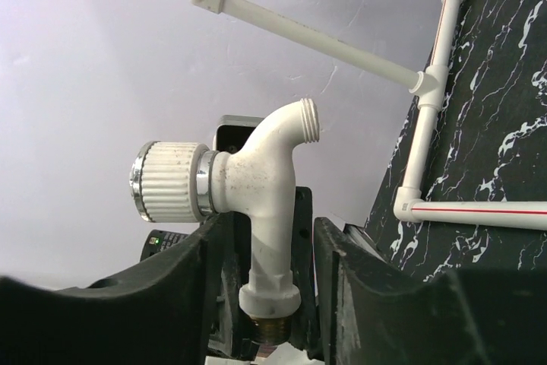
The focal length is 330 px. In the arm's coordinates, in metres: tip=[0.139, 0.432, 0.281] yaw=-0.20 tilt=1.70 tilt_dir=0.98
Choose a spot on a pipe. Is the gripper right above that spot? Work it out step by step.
Pipe: at (252, 174)
Going straight down, the gripper lands at: (268, 224)
Gap right in the image ≈ 0.023 m, after correcting for the viewing angle (in raw pixels, the point is left of the landing spot)
Gap up in the image ≈ -0.001 m
Image right, in the arm's axes = (cos(yaw), sin(yaw)) = (cos(-0.20), sin(-0.20)) = (0.980, -0.199)
Image up, in the arm's axes = (-sin(yaw), cos(yaw)) = (0.199, 0.980)
Move = gap right × image right + gap up × image up = 0.023 × (0.980, -0.199) + (-0.001) × (0.199, 0.980) = (0.022, -0.006) m
Goal = tip + move = (0.139, 0.432) + (0.022, -0.006) = (0.161, 0.426) m
Distance to move = √(0.022² + (-0.006)²) = 0.023 m
Lined up (within 0.02 m)? 0.023 ≥ 0.02, so no
